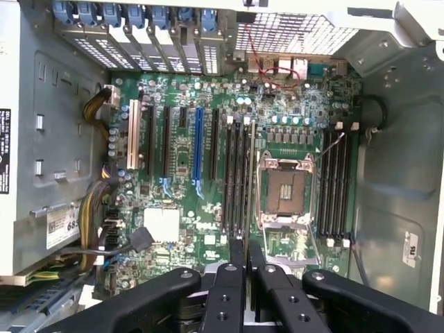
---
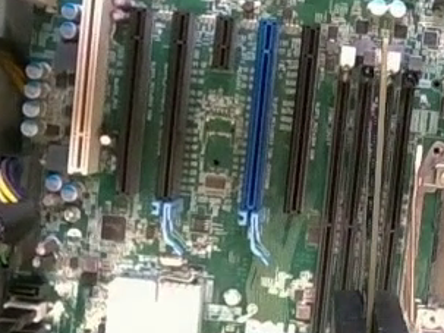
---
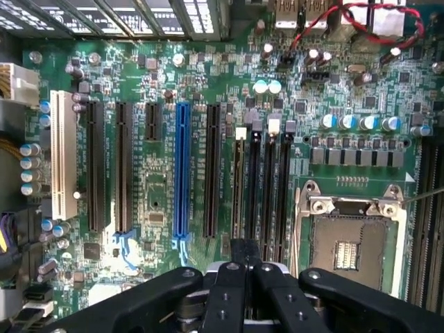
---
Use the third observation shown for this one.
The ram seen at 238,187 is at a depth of 18.4 cm.
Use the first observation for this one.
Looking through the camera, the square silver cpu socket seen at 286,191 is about 35.2 cm away.
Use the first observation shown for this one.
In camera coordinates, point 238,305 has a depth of 8.0 cm.
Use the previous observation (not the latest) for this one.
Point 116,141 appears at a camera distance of 28.8 cm.
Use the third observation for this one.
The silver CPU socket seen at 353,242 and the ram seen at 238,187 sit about 8.9 cm from each other.
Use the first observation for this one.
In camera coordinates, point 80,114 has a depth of 29.1 cm.
